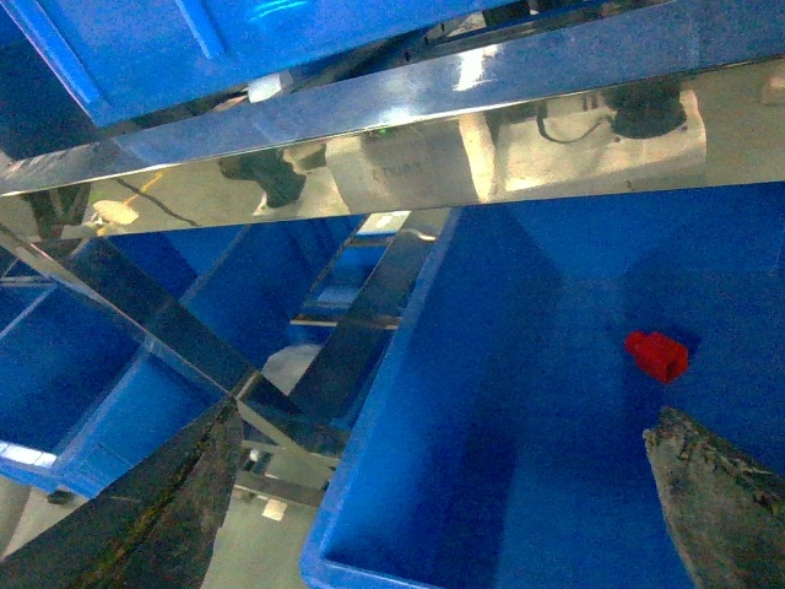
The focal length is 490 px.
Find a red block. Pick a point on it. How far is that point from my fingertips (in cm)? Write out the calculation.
Where the fingertips would meet: pixel (442, 412), depth ≈ 10.1 cm
Red block: pixel (660, 356), depth ≈ 48.8 cm
Ahead = object depth - fingertip depth = 48.8 - 10.1 = 38.7 cm
Right of the fingertips ≈ 25.4 cm
Down from the fingertips ≈ 3.2 cm
Total distance = sqrt(ahead^2 + right^2 + down^2) = sqrt(38.7^2 + 25.4^2 + 3.2^2) = 46.4 cm
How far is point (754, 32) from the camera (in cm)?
12.2
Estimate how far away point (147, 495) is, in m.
0.070
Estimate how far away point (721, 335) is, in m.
0.518
